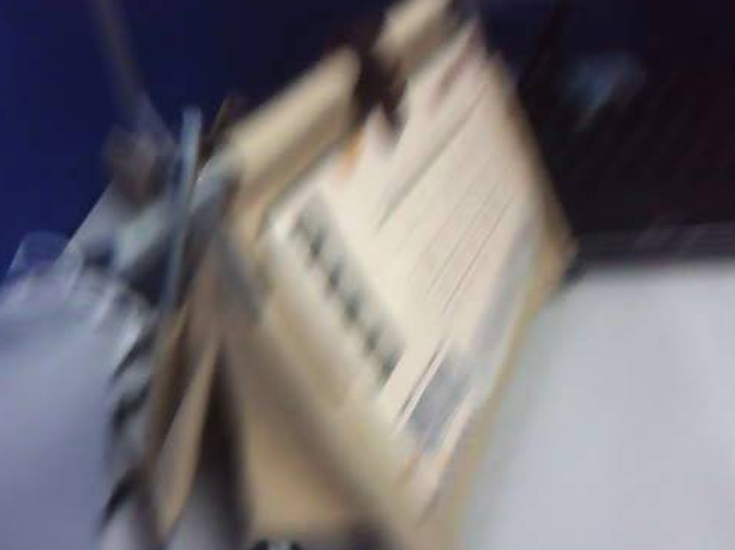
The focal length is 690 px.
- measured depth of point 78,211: 48.4 cm
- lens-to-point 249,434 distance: 21.7 cm
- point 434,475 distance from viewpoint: 23.6 cm
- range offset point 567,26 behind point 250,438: 30.9 cm
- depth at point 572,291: 36.9 cm
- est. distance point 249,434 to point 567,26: 43.3 cm
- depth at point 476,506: 26.8 cm
